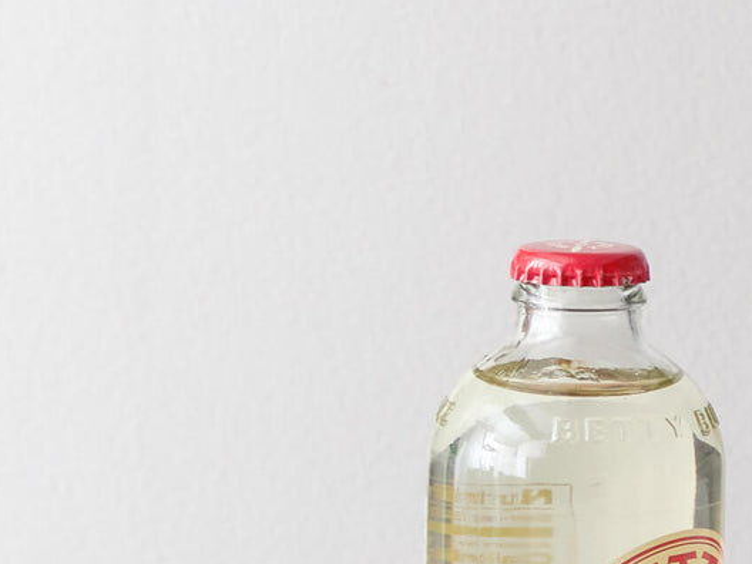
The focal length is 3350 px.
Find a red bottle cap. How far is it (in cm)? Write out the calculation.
Pixel: (580, 264)
Edge pixels: (512, 261), (648, 267)
Size in the image = √((648 − 512)² + (267 − 261)²) = 136 px
True size ≈ 3.0 cm
Depth = focal length × true size / size in the image = 3350 × 3.0 / 136 = 73.9 cm
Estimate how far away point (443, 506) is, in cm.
77.0
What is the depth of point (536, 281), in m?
0.746
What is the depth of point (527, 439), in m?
0.770
